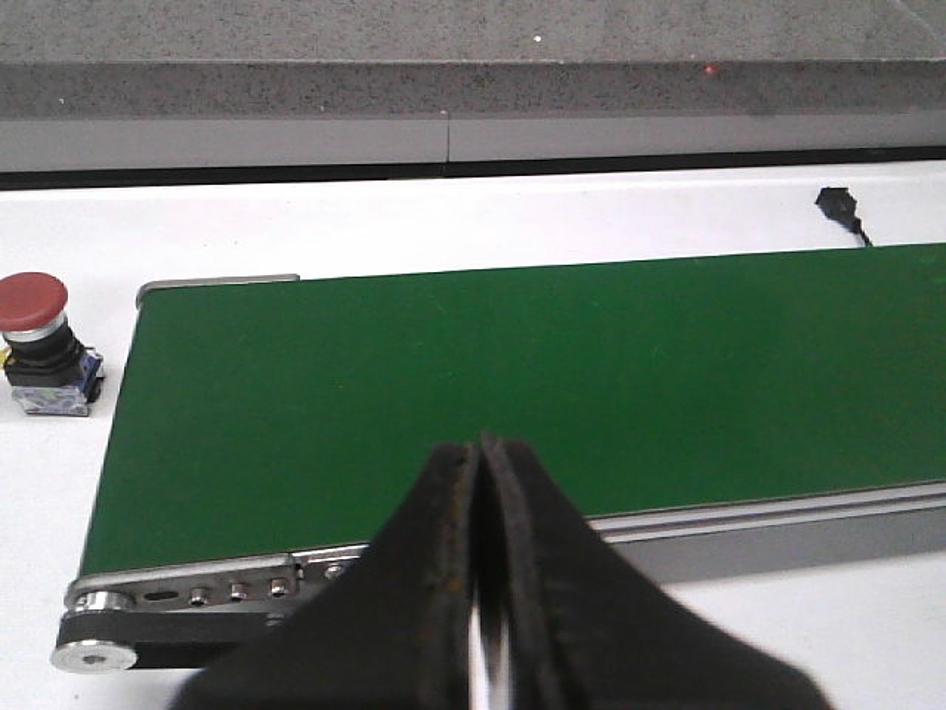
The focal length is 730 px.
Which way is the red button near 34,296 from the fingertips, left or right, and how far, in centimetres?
Close to 20.7 centimetres left.
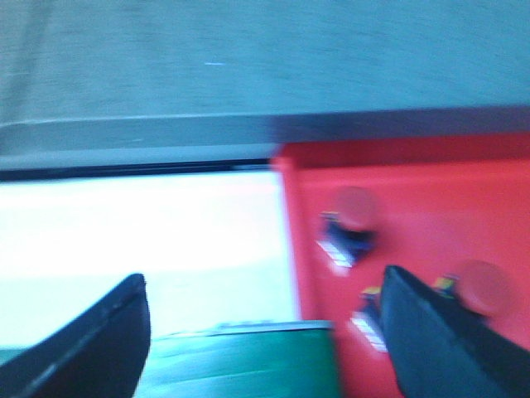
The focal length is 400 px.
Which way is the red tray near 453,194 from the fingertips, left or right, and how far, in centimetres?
Close to 18.6 centimetres right.
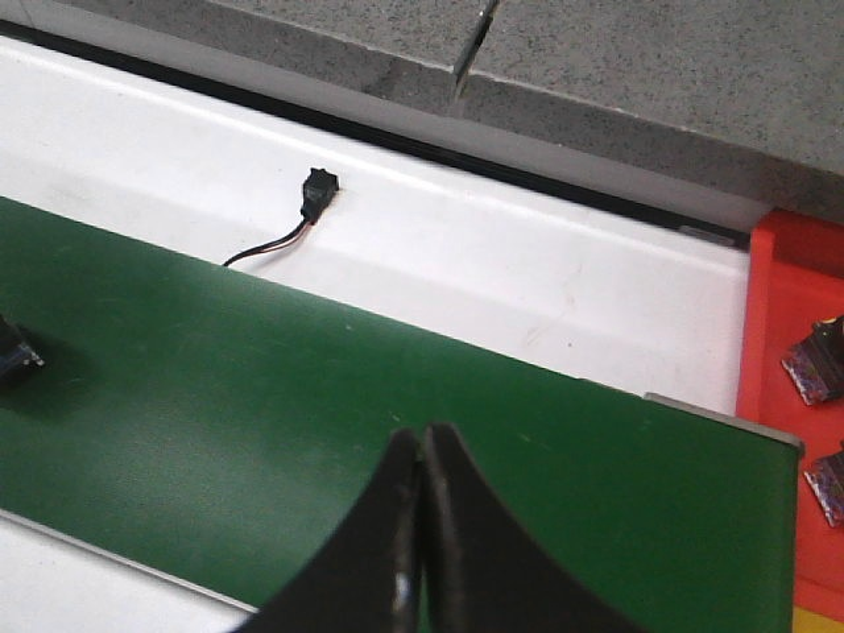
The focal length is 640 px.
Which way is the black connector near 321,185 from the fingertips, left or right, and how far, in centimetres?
Close to 6.9 centimetres left.
